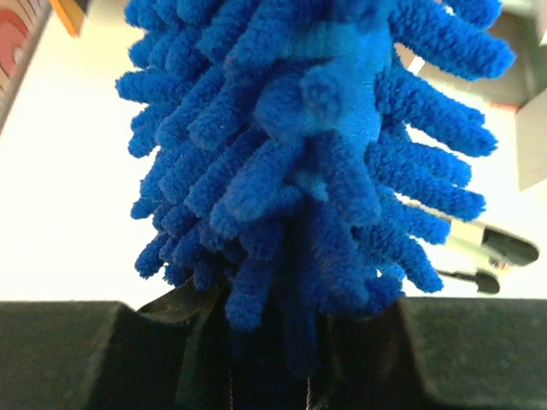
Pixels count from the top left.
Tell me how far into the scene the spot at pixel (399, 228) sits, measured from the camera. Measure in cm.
8.0 centimeters
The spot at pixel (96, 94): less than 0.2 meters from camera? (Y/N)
N
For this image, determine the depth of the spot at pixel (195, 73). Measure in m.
0.079 meters
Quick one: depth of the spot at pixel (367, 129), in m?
0.072 meters
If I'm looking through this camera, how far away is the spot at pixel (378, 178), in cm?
7.7 centimeters
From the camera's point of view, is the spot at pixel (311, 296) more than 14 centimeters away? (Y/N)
N
